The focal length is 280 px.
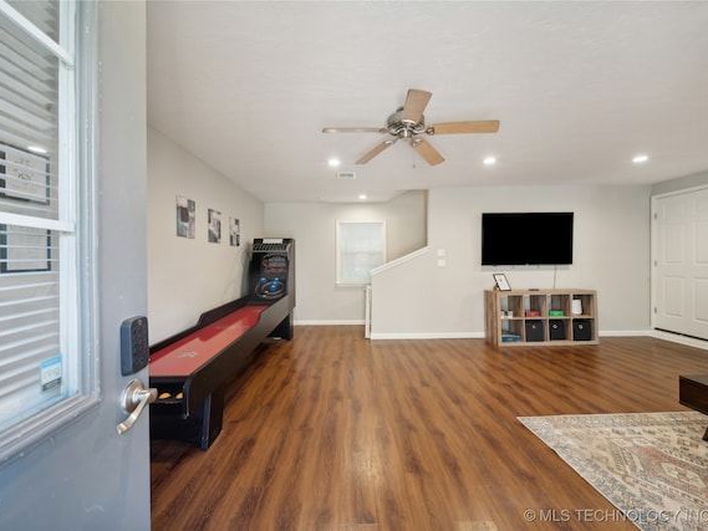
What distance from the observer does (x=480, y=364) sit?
3.52 m

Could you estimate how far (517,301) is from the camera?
4.43m

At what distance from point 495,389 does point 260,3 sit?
3.43 metres

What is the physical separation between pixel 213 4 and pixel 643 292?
658 cm

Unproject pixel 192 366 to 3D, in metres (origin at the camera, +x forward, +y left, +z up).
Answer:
(2.03, 1.15, -0.72)

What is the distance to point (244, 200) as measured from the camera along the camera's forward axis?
4.62 m

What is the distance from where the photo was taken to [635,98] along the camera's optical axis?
2.12 meters

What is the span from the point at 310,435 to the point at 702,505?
224 centimetres

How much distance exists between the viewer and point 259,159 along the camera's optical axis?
329 cm

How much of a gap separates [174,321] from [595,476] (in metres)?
3.41

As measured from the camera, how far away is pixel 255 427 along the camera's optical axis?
219cm

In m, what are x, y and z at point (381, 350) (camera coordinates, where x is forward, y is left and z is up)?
(4.13, -0.40, -1.23)

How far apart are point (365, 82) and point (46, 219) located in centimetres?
187

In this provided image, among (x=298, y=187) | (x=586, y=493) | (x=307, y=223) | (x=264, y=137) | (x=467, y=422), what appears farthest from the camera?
(x=307, y=223)

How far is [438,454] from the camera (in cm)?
189

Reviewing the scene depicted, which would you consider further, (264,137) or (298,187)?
(298,187)

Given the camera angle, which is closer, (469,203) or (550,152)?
(550,152)

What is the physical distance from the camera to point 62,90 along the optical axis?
59 cm

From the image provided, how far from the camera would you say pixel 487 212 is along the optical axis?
4.66 meters

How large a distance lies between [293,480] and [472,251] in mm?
4050

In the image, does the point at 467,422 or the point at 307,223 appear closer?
the point at 467,422

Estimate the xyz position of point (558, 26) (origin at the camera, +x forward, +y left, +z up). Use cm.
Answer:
(149, -106, 124)

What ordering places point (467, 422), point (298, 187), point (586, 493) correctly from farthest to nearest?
point (298, 187)
point (467, 422)
point (586, 493)
